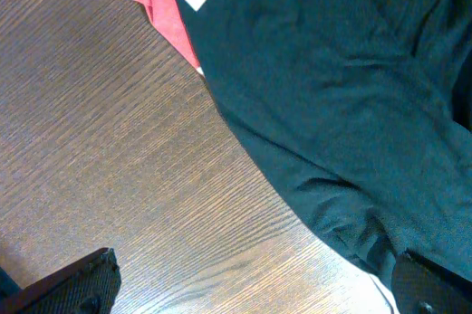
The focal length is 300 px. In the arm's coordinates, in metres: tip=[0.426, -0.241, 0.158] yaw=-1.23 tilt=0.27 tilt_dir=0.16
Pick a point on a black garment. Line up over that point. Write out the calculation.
Black garment: at (378, 104)
Where the gripper would land: (247, 166)
Offset right in the picture ~ 0.110 m
Offset up in the picture ~ 0.055 m
Picture right, in the arm's axes = (cos(yaw), sin(yaw)) = (cos(-1.23), sin(-1.23)) = (0.334, -0.942)
Picture up, in the arm's axes = (-sin(yaw), cos(yaw)) = (0.942, 0.334)
Move = offset right * picture right + offset up * picture up = 0.110 * (0.334, -0.942) + 0.055 * (0.942, 0.334) = (0.089, -0.085) m
Goal = tip + move = (0.426, -0.241) + (0.089, -0.085) = (0.515, -0.326) m
Distance to move = sqrt(0.089**2 + (-0.085)**2) = 0.123 m
Lined up already (within 0.02 m)? 0.123 >= 0.02, so no
